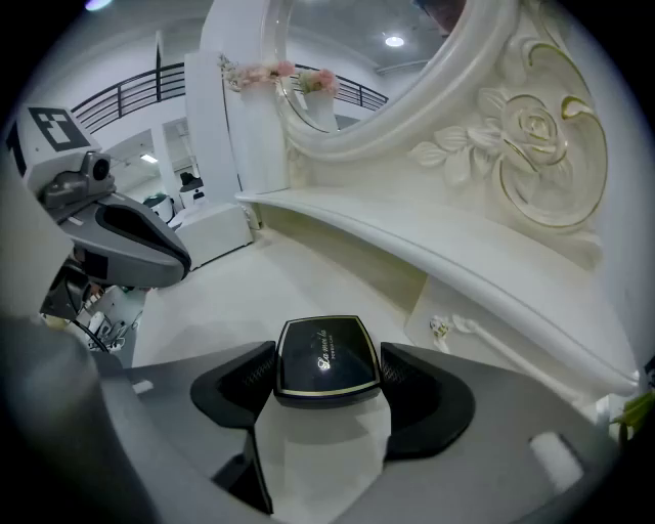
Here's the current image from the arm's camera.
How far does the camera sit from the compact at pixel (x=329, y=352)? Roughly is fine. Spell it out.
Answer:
Nine centimetres.
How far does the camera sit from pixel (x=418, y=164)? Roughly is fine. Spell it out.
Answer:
Fifteen centimetres.
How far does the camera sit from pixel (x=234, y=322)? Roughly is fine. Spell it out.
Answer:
Sixteen centimetres.
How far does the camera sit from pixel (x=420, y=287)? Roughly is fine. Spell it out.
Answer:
Seventeen centimetres.
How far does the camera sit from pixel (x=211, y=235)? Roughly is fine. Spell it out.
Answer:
Twenty-five centimetres.
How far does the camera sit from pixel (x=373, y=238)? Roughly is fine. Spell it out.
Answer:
Eleven centimetres.
